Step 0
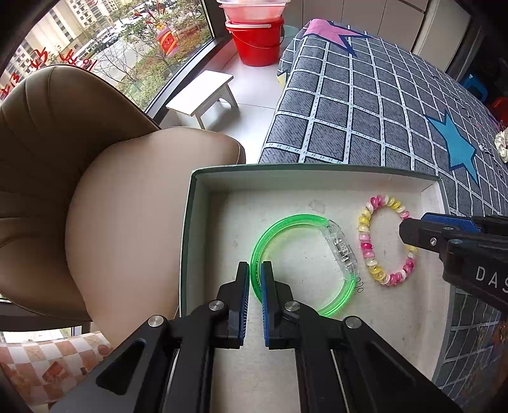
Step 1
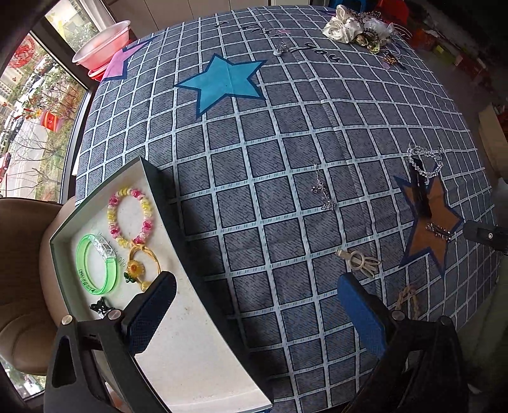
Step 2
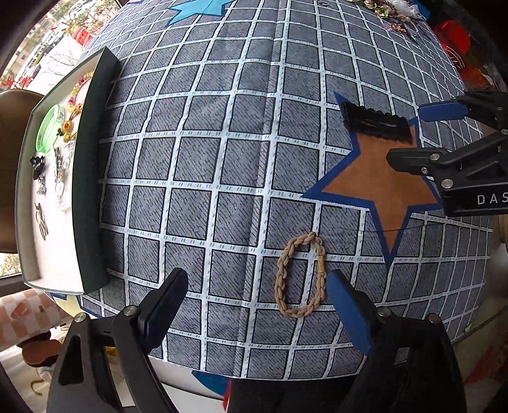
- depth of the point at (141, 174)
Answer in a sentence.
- The picture puts the point at (141, 174) at a depth of 146 millimeters.
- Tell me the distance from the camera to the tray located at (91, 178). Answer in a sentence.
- The estimated depth of the tray located at (91, 178) from the camera is 137 millimeters.
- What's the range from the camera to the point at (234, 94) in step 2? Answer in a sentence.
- Along the camera's viewing axis, the point at (234, 94) in step 2 is 143 millimeters out.
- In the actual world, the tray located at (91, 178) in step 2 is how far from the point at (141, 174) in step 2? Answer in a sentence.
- The 3D distance between the tray located at (91, 178) in step 2 and the point at (141, 174) in step 2 comes to 62 millimeters.
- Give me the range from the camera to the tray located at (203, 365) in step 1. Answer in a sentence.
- The tray located at (203, 365) in step 1 sits 165 millimeters from the camera.
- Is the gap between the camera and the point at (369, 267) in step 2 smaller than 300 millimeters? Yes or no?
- Yes
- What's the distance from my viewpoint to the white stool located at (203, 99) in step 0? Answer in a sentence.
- The range from the camera to the white stool located at (203, 99) in step 0 is 684 millimeters.
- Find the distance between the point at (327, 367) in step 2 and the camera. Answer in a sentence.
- Seen from the camera, the point at (327, 367) in step 2 lies at a depth of 139 millimeters.
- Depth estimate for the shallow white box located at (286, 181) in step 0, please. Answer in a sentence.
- Along the camera's viewing axis, the shallow white box located at (286, 181) in step 0 is 141 millimeters out.
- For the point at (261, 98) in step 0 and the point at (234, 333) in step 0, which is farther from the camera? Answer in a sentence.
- Between the point at (261, 98) in step 0 and the point at (234, 333) in step 0, the greater distance from the camera belongs to the point at (261, 98) in step 0.
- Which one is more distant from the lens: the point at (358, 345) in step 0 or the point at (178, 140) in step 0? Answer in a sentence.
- Comparing the point at (358, 345) in step 0 with the point at (178, 140) in step 0, the object at greater depth is the point at (178, 140) in step 0.
